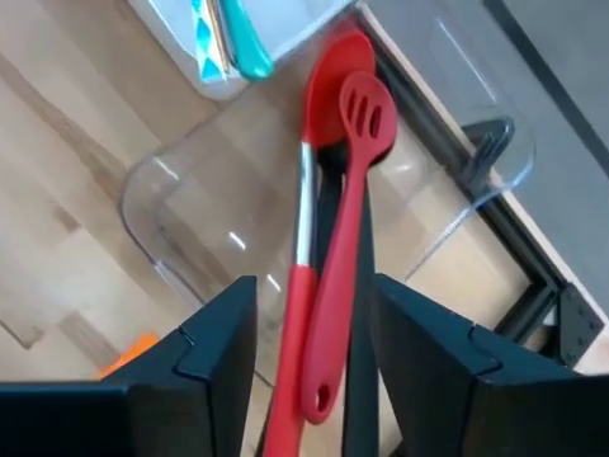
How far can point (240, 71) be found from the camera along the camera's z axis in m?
0.254

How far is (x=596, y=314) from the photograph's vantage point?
423mm

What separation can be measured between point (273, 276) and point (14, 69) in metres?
0.252

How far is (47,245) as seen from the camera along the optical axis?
0.295m

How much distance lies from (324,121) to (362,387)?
192 millimetres

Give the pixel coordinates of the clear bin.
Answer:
[194,217]

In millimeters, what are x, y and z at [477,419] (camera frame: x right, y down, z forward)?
(25, 28, 62)

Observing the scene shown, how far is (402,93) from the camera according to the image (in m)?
0.374

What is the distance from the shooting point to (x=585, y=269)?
160.7cm

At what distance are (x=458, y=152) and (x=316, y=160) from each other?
158mm

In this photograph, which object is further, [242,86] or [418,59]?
[418,59]

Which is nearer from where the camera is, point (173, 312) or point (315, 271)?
point (315, 271)

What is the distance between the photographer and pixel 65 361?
295mm

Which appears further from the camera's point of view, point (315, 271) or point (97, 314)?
point (97, 314)

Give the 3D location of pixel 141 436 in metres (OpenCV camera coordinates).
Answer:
(-0.015, 0.018, 0.036)

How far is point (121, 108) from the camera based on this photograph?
31.5 centimetres

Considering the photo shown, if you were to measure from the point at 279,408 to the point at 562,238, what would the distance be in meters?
1.681

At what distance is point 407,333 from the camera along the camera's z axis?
0.084m
